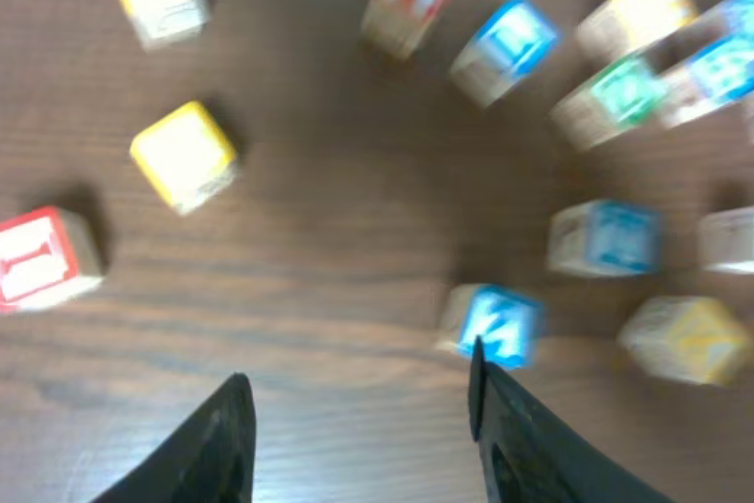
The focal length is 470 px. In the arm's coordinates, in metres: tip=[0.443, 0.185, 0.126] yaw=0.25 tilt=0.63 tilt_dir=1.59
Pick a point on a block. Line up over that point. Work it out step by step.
Block: at (35, 256)
Going straight down, the gripper lands at: (310, 362)
Error right in the picture ≈ -0.107 m
Error up in the picture ≈ 0.042 m
Picture right, in the arm's axes = (cos(yaw), sin(yaw)) = (cos(0.25), sin(0.25)) = (0.969, 0.247)
Picture up, in the arm's axes = (-sin(yaw), cos(yaw)) = (-0.247, 0.969)
Move = error right · picture right + error up · picture up = -0.107 · (0.969, 0.247) + 0.042 · (-0.247, 0.969) = (-0.114, 0.014) m
New position = tip + move = (0.443, 0.185) + (-0.114, 0.014) = (0.329, 0.199) m
Length of the move = √((-0.114)² + 0.014²) = 0.115 m
Lined up before moving (within 0.02 m)? 0.115 ≥ 0.02, so no
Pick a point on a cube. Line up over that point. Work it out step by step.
Cube: at (684, 337)
Going straight down, the gripper lands at: (310, 362)
Error right in the picture ≈ 0.171 m
Error up in the picture ≈ 0.011 m
Picture right, in the arm's axes = (cos(yaw), sin(yaw)) = (cos(0.25), sin(0.25)) = (0.969, 0.247)
Picture up, in the arm's axes = (-sin(yaw), cos(yaw)) = (-0.247, 0.969)
Move = error right · picture right + error up · picture up = 0.171 · (0.969, 0.247) + 0.011 · (-0.247, 0.969) = (0.163, 0.053) m
New position = tip + move = (0.443, 0.185) + (0.163, 0.053) = (0.606, 0.238) m
Length of the move = √(0.163² + 0.053²) = 0.171 m
Lined up before moving (within 0.02 m)? 0.171 ≥ 0.02, so no
